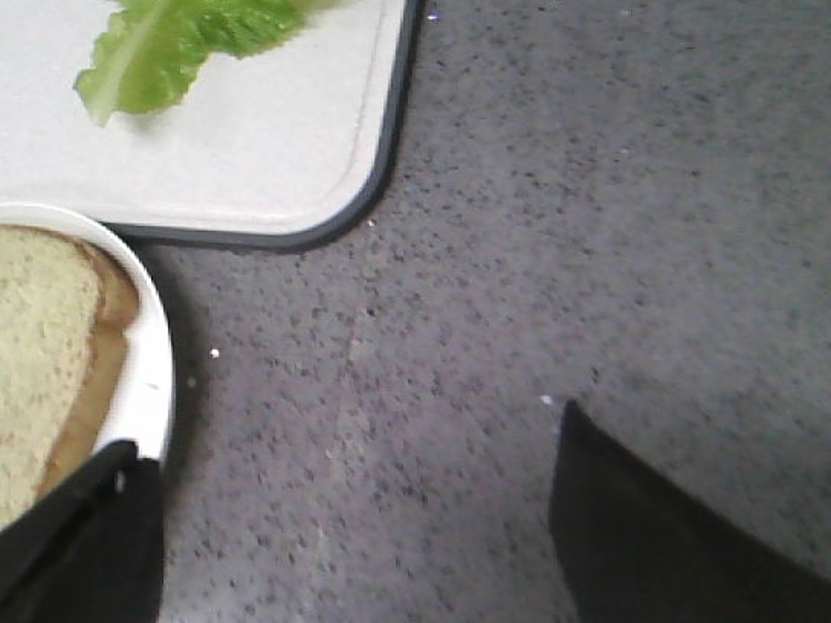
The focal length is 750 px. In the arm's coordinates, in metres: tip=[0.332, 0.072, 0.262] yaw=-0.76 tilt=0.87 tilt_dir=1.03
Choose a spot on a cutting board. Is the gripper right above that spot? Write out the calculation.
Cutting board: at (158, 133)
Where the gripper would land: (473, 586)
Offset right in the picture ≈ -0.124 m
Offset up in the picture ≈ 0.201 m
Picture right, in the arm's axes = (cos(yaw), sin(yaw)) = (cos(-0.76), sin(-0.76)) = (0.725, -0.689)
Picture up, in the arm's axes = (-sin(yaw), cos(yaw)) = (0.689, 0.725)
Move = offset right · picture right + offset up · picture up = -0.124 · (0.725, -0.689) + 0.201 · (0.689, 0.725) = (0.049, 0.231) m
Target = tip + move = (0.332, 0.072) + (0.049, 0.231) = (0.381, 0.303) m
Length of the move = √(0.049² + 0.231²) = 0.236 m
Lined up (within 0.02 m)? 0.236 ≥ 0.02, so no
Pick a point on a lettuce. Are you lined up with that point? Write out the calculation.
Lettuce: at (213, 0)
Where the gripper would land: (473, 586)
Offset right in the picture ≈ -0.092 m
Offset up in the picture ≈ 0.257 m
Picture right, in the arm's axes = (cos(yaw), sin(yaw)) = (cos(-0.76), sin(-0.76)) = (0.725, -0.689)
Picture up, in the arm's axes = (-sin(yaw), cos(yaw)) = (0.689, 0.725)
Move = offset right · picture right + offset up · picture up = -0.092 · (0.725, -0.689) + 0.257 · (0.689, 0.725) = (0.110, 0.250) m
Target = tip + move = (0.332, 0.072) + (0.110, 0.250) = (0.442, 0.322) m
Length of the move = √(0.110² + 0.250²) = 0.273 m
Lined up (within 0.02 m)? 0.273 ≥ 0.02, so no
